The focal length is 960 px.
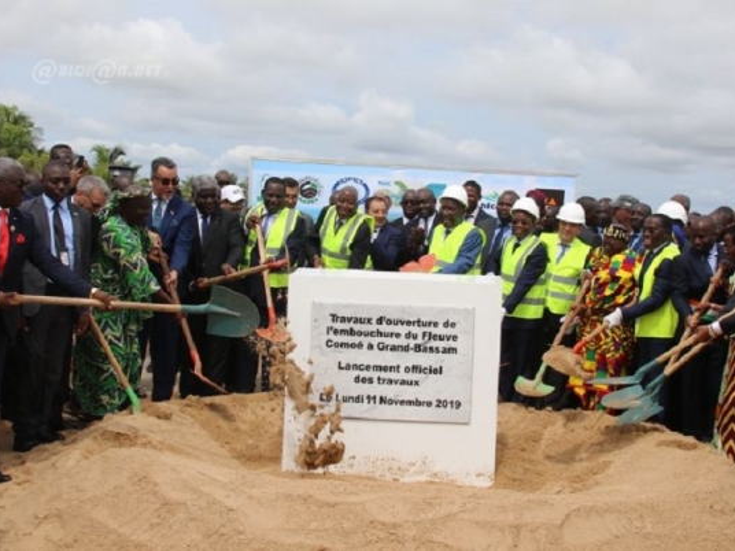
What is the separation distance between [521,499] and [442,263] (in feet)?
11.8

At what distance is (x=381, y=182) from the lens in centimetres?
1363

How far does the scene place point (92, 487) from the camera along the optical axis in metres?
5.07

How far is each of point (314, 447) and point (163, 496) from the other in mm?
1262

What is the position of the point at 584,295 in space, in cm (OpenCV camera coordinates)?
(185, 17, 813)

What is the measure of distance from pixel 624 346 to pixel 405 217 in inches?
139

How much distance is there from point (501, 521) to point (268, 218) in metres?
4.92

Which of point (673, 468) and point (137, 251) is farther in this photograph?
point (137, 251)

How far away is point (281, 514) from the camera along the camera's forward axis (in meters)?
4.62

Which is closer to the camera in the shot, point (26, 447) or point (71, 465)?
point (71, 465)

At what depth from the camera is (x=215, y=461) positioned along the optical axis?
5962 mm

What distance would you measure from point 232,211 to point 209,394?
1.70 m

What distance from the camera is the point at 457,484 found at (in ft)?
19.3

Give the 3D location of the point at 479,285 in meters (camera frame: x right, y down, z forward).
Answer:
(0.68, 0.06, 5.84)

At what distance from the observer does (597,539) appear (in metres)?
4.53

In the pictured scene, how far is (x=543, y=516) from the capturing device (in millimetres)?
4619

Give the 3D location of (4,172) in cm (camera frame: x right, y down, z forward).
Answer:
(-229, -65, 611)

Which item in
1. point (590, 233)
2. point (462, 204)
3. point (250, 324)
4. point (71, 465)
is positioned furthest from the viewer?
point (590, 233)

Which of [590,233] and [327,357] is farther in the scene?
[590,233]

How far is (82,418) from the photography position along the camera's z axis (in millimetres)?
8191

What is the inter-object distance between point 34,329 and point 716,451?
4.69 m

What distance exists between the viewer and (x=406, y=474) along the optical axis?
592 cm

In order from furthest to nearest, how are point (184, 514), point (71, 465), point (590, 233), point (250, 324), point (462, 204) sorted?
point (590, 233) > point (462, 204) > point (250, 324) > point (71, 465) > point (184, 514)
